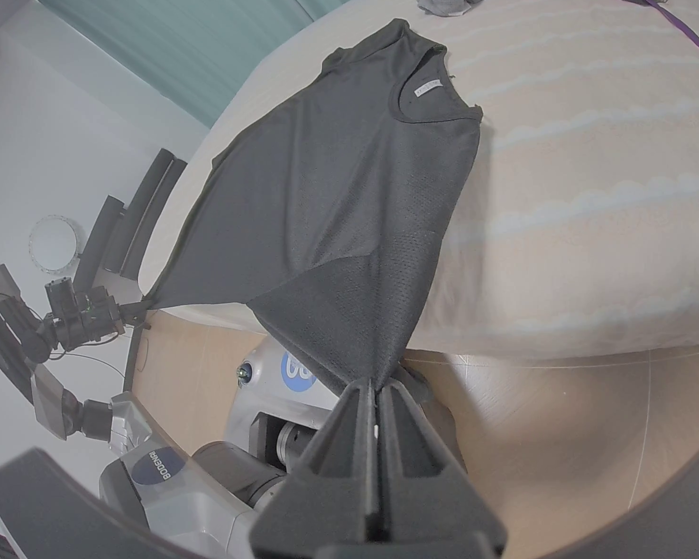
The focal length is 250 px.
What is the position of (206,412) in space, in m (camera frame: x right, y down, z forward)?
(-0.684, 0.641, 1.025)

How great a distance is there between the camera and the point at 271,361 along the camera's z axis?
465 mm

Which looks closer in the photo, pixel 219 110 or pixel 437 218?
pixel 437 218

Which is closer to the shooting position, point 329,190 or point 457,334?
point 457,334

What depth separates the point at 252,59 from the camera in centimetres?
142.2

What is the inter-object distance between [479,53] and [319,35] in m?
0.813

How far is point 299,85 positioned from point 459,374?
74.7 cm

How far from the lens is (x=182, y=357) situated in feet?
4.329

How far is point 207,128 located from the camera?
2.220 m

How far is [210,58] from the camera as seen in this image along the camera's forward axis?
1.409 metres

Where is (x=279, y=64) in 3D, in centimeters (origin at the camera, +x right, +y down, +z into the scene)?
(-30.8, -86.8, 77.2)

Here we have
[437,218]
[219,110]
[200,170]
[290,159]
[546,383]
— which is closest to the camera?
[437,218]

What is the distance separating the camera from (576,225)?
11.5 cm

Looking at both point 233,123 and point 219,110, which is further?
point 219,110

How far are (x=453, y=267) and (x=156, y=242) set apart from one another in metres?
0.947

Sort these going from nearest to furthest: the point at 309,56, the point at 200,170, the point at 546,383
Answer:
the point at 546,383 → the point at 309,56 → the point at 200,170

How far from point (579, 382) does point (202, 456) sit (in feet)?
2.216

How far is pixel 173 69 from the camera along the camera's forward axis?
4.870 feet

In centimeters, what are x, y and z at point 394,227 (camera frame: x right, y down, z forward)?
(3.3, -3.8, 17.6)

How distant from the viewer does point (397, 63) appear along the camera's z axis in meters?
0.250

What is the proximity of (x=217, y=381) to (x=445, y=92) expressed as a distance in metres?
1.282

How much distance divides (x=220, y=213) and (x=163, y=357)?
1699mm

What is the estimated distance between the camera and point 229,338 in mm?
1076
